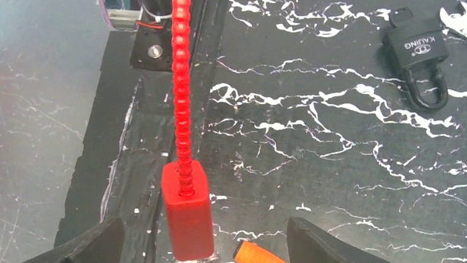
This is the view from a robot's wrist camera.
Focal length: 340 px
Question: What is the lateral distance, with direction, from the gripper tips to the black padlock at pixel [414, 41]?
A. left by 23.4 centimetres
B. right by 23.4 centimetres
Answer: B. right by 23.4 centimetres

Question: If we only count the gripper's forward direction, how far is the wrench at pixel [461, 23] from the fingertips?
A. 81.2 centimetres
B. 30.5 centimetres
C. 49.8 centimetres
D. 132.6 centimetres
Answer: B. 30.5 centimetres

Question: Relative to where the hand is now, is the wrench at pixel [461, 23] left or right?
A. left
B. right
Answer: B. right

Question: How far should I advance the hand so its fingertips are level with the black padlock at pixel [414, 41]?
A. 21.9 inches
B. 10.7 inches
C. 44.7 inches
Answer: B. 10.7 inches

